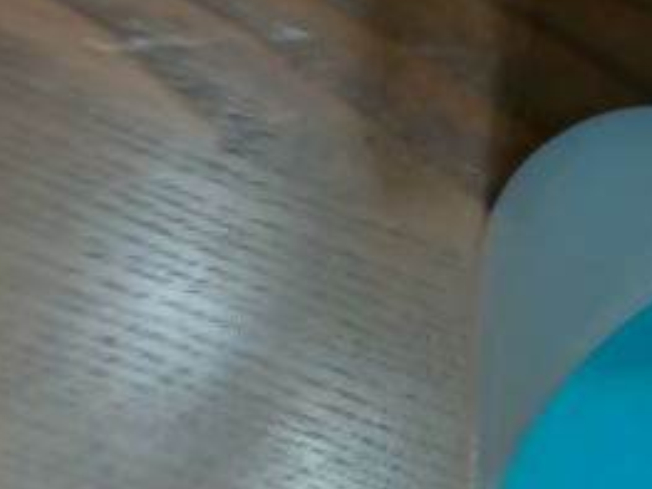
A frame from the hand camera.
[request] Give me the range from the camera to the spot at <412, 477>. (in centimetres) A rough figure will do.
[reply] 18cm.
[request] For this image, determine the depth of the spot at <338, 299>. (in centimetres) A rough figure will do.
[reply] 16cm.
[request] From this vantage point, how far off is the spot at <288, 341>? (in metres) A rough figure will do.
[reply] 0.17m.
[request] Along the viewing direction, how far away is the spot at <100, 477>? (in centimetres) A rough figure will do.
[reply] 18cm.
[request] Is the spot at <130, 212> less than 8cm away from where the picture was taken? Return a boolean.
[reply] False
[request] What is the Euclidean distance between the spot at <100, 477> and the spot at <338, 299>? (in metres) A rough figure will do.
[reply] 0.07m.
